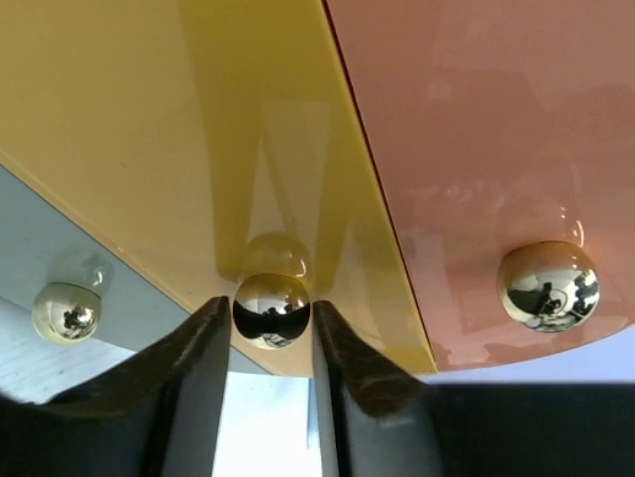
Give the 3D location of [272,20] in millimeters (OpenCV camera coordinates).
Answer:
(-7, -35, 79)

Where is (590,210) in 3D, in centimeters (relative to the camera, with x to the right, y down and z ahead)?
(6.2, -0.6, 11.3)

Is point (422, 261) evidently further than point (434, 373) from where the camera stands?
No

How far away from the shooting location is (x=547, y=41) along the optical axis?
0.268 feet

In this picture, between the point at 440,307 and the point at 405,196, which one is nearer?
the point at 405,196

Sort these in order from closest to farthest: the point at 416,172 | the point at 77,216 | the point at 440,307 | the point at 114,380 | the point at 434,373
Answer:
1. the point at 114,380
2. the point at 416,172
3. the point at 77,216
4. the point at 440,307
5. the point at 434,373

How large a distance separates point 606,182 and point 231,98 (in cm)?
8.1

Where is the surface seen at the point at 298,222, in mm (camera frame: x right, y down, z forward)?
(-5, -4, 122)

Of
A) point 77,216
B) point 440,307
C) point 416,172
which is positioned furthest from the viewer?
point 440,307

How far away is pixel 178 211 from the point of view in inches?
4.81

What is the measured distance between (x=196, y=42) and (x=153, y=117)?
0.021 metres

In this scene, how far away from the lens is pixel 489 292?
0.466 feet

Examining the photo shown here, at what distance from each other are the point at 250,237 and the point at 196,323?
0.088 ft

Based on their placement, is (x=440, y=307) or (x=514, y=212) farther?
(x=440, y=307)

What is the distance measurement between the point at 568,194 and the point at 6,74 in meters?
0.119

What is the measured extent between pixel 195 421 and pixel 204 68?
0.069 meters

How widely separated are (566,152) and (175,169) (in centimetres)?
8.3

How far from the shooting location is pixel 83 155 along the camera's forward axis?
107 mm

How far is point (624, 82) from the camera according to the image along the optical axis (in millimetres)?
88

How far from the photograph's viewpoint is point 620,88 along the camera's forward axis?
0.291ft

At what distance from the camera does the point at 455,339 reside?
171 mm

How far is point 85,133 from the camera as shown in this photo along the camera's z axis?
4.00 inches

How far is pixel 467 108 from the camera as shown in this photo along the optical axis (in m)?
0.092
